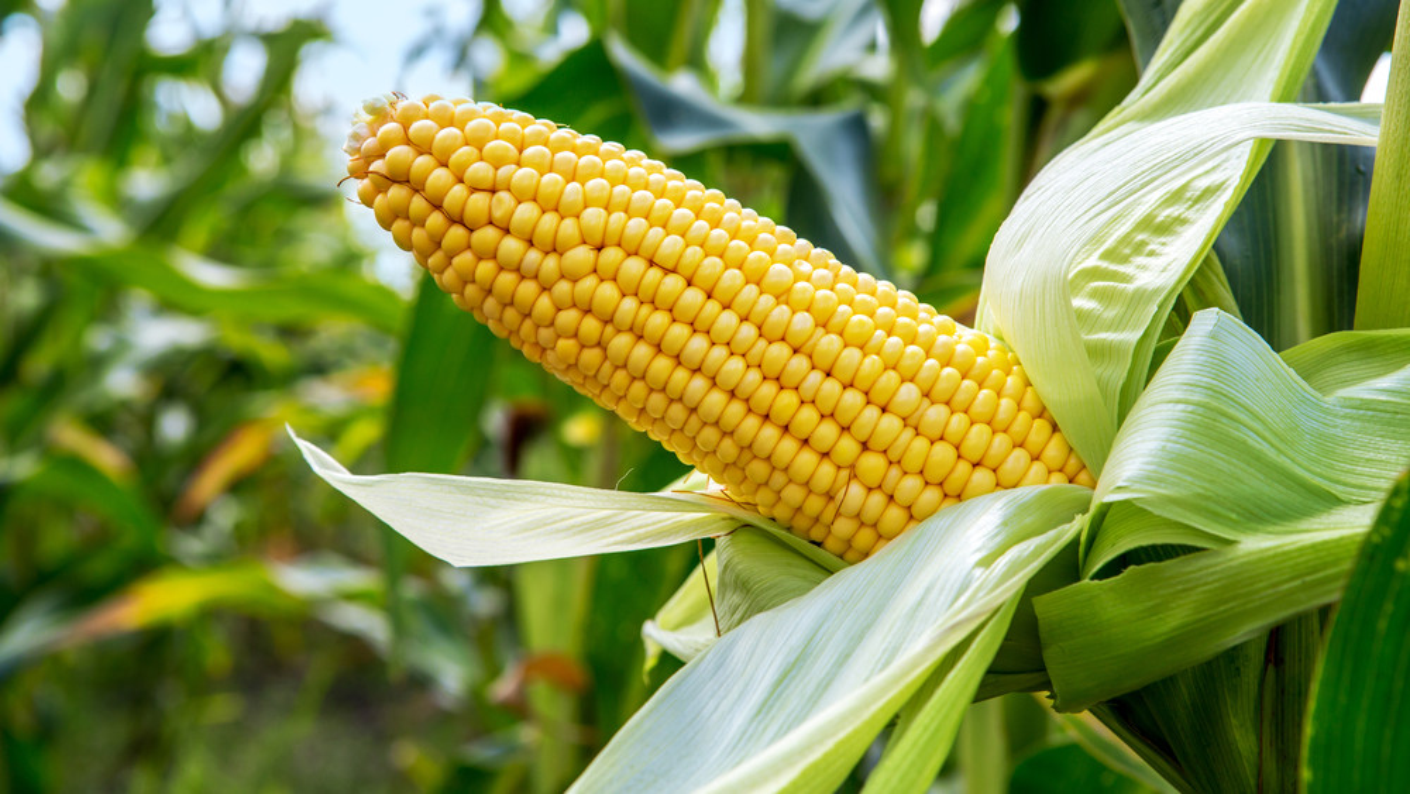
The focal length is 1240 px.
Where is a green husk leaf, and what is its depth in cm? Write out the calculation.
Position in the image: (526, 515)
Endpoints: (306, 460), (767, 523)
Size in pixels = sqrt((767 - 306)^2 + (523 - 460)^2) = 465 px
Real size: about 9.3 cm
Distance from the camera = focal length * real size / size in pixels = 1240 * 9.3 / 465 = 24.8 cm
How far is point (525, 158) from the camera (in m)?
0.24
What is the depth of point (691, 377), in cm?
24.4
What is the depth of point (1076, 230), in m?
0.24
